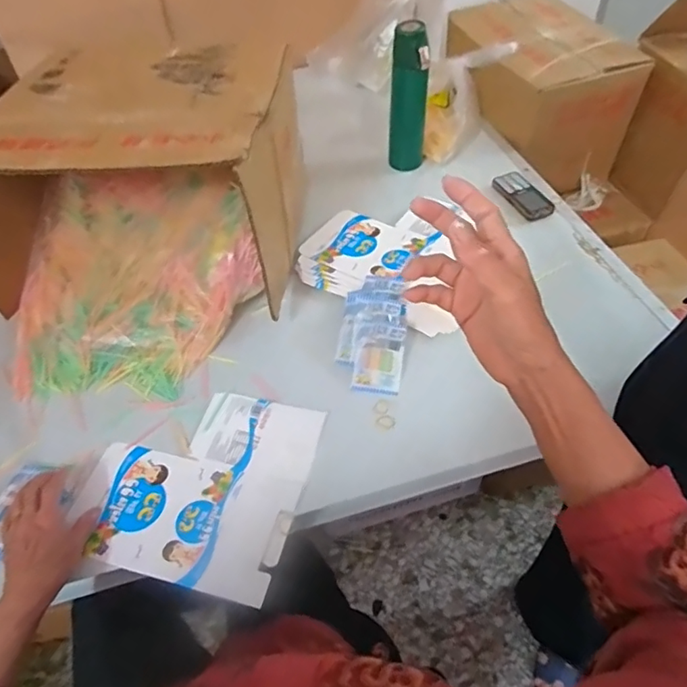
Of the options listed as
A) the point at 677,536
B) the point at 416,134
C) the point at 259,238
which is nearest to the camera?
the point at 677,536

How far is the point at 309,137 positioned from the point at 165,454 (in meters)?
0.79

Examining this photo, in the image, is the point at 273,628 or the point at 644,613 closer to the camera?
the point at 644,613

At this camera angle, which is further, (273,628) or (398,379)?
(398,379)

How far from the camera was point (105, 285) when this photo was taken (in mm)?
770

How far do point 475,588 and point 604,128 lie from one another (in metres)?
1.00

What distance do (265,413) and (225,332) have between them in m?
0.16

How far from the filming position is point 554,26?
3.575 ft

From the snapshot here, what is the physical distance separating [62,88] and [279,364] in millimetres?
461

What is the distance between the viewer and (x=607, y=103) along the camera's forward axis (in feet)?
3.41

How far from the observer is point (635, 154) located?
1.12 m

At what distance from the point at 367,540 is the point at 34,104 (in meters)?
1.04

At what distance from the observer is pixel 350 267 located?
2.744 feet

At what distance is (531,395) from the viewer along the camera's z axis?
1.223 feet

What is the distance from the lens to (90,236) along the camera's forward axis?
2.662ft

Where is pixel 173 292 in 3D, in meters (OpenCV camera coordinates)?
(-0.251, -0.075, 0.778)

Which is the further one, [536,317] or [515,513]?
[515,513]

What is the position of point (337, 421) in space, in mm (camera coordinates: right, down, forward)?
(-8, 100, 673)

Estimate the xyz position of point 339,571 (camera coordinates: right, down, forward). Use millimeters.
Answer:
(-9, 497, 1141)

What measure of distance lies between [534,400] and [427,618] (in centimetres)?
91.2

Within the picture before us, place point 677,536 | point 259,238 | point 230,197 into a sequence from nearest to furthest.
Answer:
point 677,536
point 259,238
point 230,197

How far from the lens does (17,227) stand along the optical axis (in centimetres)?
72.6

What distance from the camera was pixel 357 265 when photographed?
83.9 centimetres
